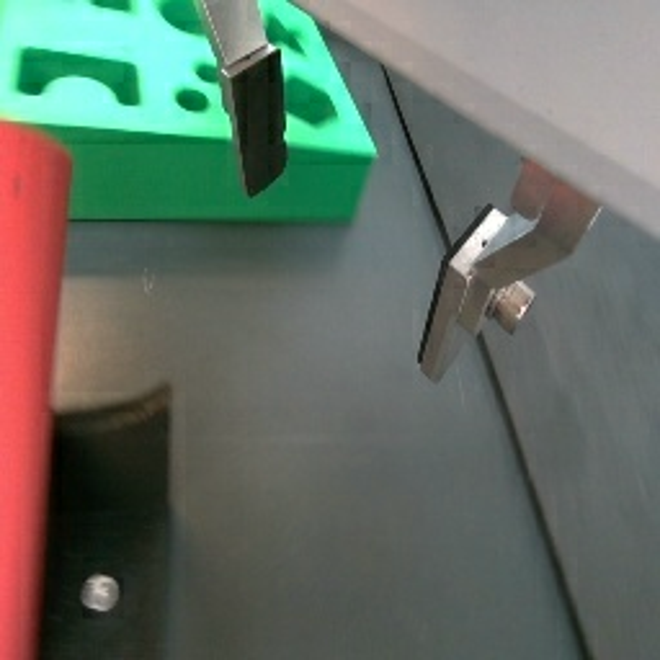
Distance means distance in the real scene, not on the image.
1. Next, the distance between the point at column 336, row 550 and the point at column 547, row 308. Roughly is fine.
About 0.19 m.
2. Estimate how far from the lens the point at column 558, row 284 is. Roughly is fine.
About 0.28 m.
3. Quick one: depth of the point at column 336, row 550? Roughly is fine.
About 0.20 m.
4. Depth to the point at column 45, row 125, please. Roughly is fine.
About 0.20 m.
